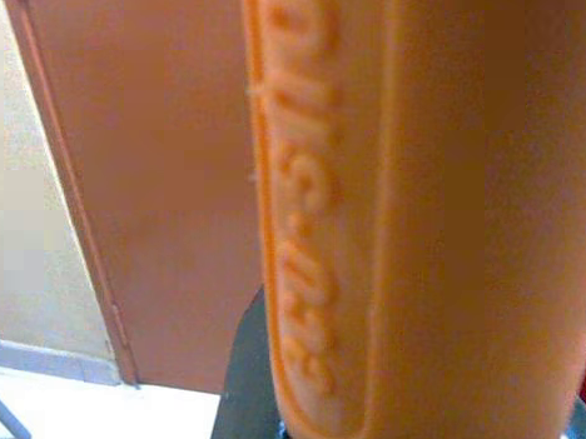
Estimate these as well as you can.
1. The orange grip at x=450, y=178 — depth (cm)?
5
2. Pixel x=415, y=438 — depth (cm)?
6
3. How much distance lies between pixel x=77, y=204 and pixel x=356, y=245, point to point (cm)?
106
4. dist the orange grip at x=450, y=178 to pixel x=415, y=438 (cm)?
3
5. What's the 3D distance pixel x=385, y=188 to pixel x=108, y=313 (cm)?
120
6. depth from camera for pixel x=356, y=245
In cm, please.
6
